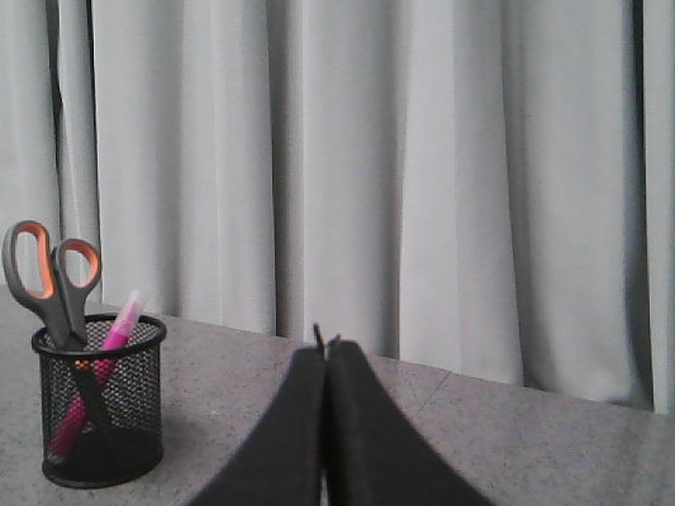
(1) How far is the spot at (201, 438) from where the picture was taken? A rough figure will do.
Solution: ~49 cm
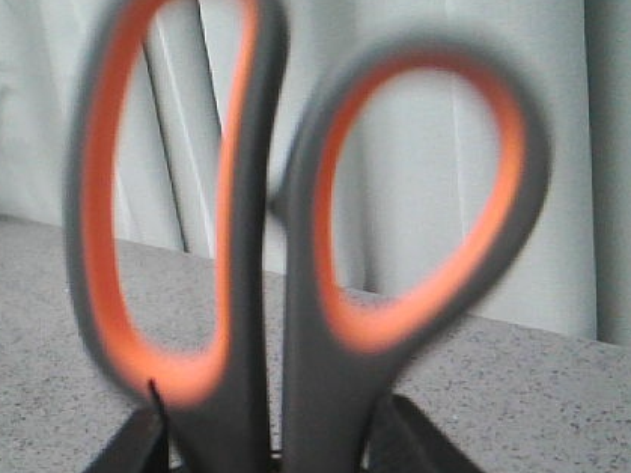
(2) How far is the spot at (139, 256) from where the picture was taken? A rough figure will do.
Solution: ~62 cm
